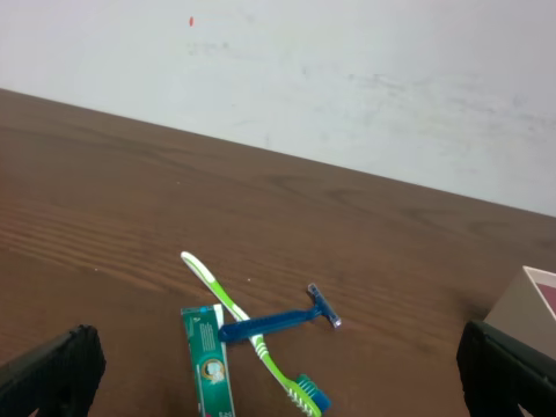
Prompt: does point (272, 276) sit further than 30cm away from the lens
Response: Yes

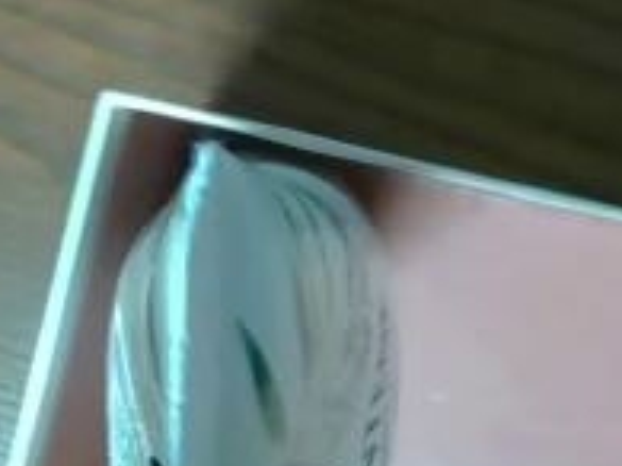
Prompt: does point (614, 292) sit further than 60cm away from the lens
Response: No

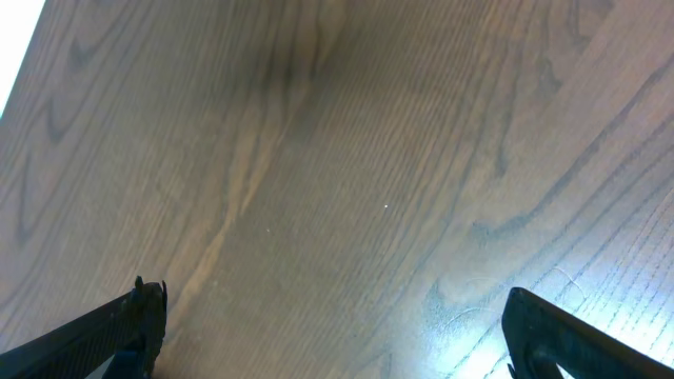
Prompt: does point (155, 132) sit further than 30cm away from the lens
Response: Yes

